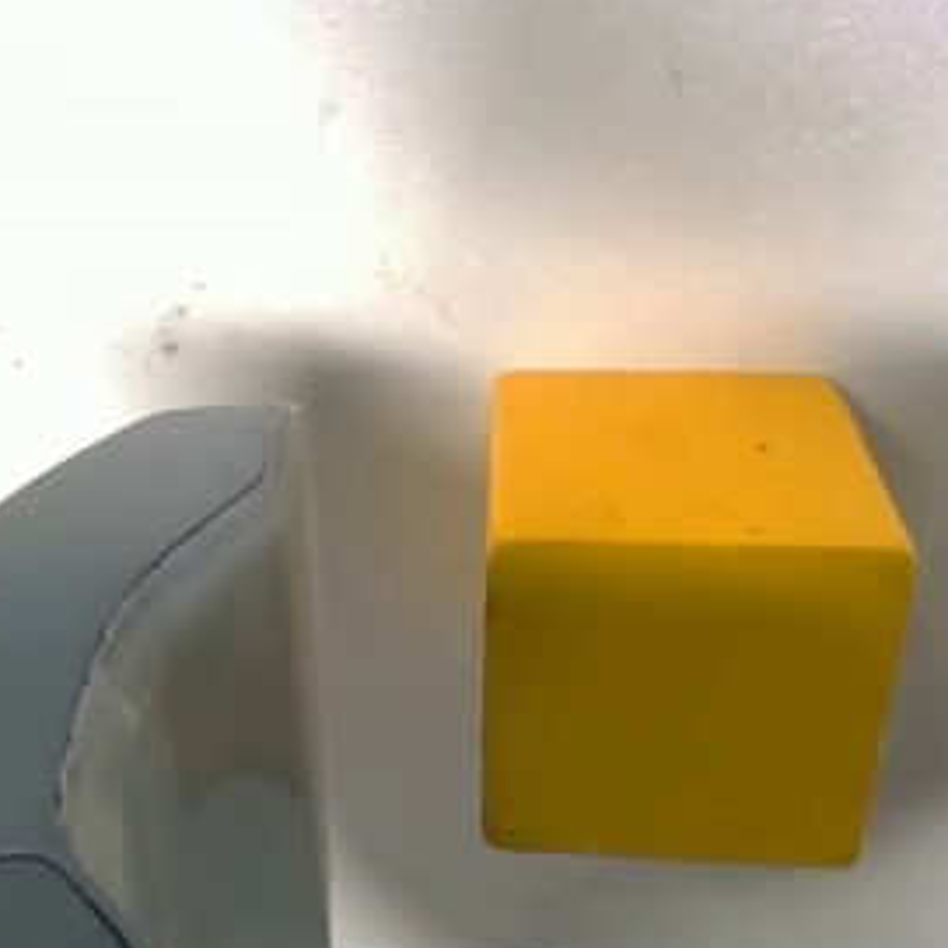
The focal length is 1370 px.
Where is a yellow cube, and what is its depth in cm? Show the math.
Position in the image: (701, 610)
Edges: (484, 611), (907, 624)
Apparent size = √((907 − 484)² + (624 − 611)²) = 423 px
True size ≈ 3.6 cm
Distance from the camera = focal length × true size / apparent size = 1370 × 3.6 / 423 = 11.7 cm
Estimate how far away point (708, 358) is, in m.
0.159
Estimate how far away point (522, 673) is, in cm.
12.2
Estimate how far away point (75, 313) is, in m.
0.169
